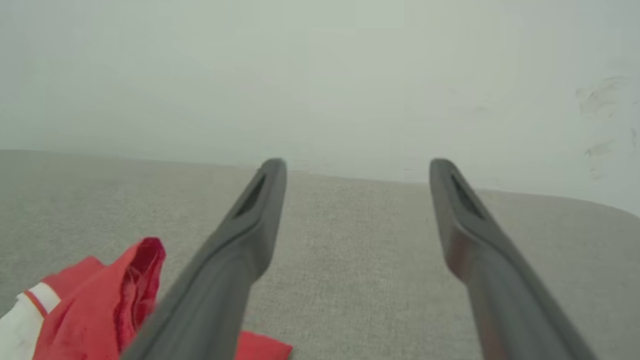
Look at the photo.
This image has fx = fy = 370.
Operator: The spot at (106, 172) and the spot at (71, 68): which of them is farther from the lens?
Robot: the spot at (71, 68)
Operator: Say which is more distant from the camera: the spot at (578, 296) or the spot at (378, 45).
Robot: the spot at (378, 45)
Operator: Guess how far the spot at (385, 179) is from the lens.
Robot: approx. 67.9 cm
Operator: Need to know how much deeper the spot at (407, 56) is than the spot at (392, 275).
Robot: approx. 25.2 cm
